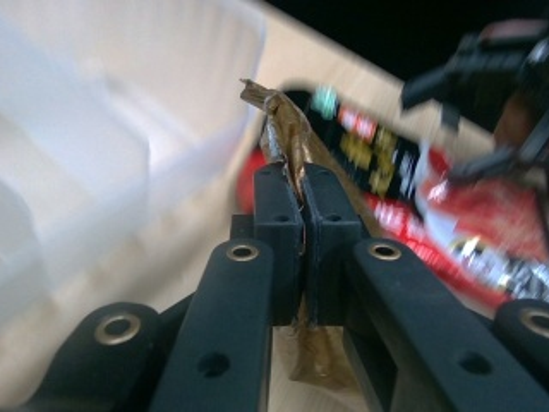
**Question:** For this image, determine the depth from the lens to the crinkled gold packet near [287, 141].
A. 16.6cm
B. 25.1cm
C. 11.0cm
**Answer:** C

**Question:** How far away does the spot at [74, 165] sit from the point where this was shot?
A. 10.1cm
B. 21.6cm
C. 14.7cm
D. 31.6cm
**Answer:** B

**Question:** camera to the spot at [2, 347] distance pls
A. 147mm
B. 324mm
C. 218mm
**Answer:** A

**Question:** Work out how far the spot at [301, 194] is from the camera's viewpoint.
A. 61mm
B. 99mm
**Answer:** B

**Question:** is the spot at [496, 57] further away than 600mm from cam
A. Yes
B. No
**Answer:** B

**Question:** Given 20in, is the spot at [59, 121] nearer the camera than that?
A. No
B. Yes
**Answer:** B

